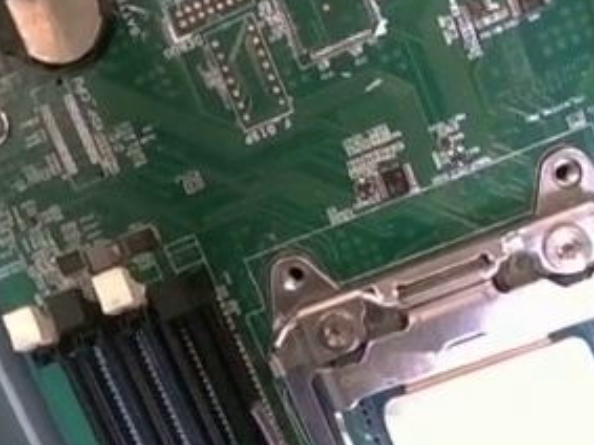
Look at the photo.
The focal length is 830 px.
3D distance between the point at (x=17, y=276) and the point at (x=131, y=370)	3.3 cm.
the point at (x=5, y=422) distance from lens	17.0 cm.
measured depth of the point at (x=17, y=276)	17.8 cm.
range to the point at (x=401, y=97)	16.3 cm.
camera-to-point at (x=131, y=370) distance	17.3 cm.
